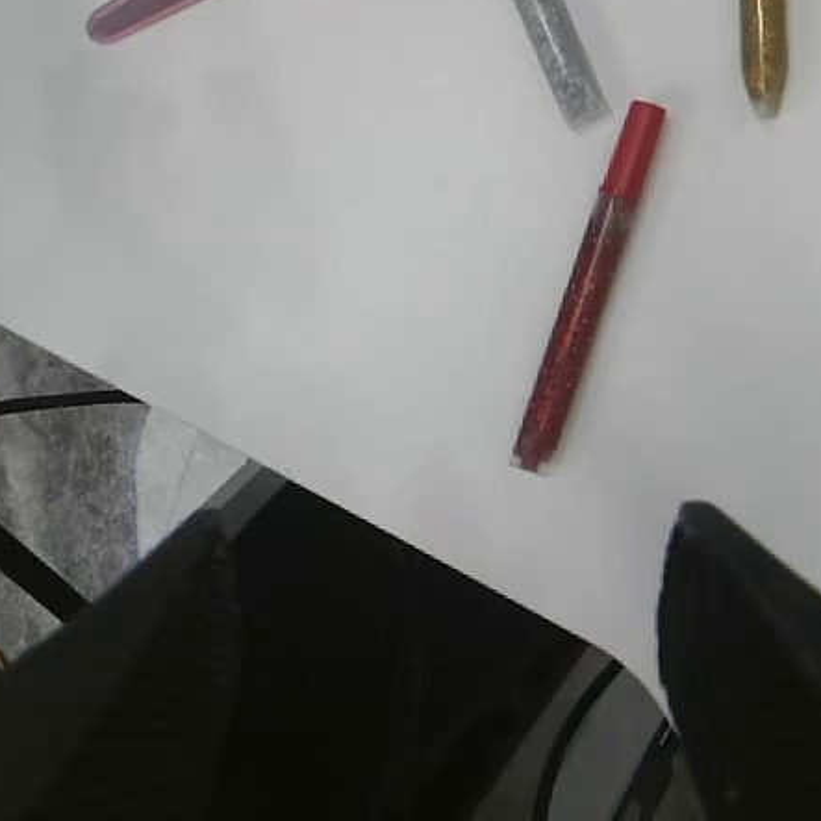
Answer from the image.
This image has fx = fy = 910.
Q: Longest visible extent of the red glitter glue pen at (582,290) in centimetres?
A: 12.9
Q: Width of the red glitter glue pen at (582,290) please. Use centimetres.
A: 1.5
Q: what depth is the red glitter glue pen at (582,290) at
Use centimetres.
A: 30.6
